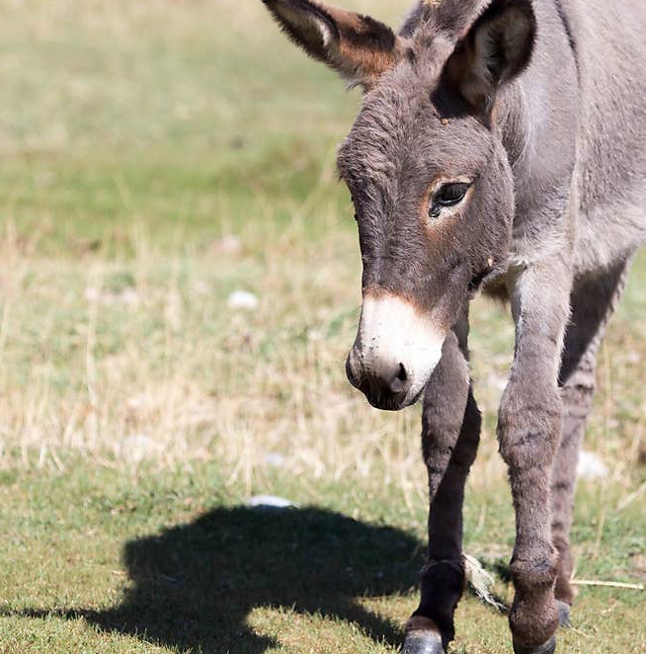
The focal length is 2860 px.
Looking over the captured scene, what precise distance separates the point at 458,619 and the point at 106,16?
108 feet

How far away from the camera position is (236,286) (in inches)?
926

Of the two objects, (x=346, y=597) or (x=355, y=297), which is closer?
(x=346, y=597)

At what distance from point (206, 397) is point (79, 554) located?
586cm

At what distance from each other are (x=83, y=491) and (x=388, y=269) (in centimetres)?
604

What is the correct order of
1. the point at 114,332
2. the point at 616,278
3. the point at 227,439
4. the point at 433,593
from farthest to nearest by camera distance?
the point at 114,332 > the point at 227,439 > the point at 616,278 > the point at 433,593

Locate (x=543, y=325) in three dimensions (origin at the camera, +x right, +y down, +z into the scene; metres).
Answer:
(0.83, -0.01, 10.79)

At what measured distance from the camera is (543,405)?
1058cm

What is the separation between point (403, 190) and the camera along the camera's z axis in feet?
31.1

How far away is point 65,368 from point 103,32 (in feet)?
79.5

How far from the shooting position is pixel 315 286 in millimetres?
23799

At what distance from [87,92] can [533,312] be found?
2738 cm

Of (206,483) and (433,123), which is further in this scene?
(206,483)

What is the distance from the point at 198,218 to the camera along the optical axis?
98.6 feet

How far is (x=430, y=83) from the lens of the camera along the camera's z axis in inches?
385

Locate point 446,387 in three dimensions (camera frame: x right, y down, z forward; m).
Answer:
(0.50, 0.25, 11.60)

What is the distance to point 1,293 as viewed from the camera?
22476 mm

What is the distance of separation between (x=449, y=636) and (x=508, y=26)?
123 inches

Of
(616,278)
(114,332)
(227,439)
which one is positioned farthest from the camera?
(114,332)

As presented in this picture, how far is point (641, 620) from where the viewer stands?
42.7 ft

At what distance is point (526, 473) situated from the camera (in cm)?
1059

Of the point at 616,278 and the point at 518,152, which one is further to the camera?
the point at 616,278

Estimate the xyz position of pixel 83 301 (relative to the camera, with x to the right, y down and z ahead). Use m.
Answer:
(-1.88, -0.20, 22.54)
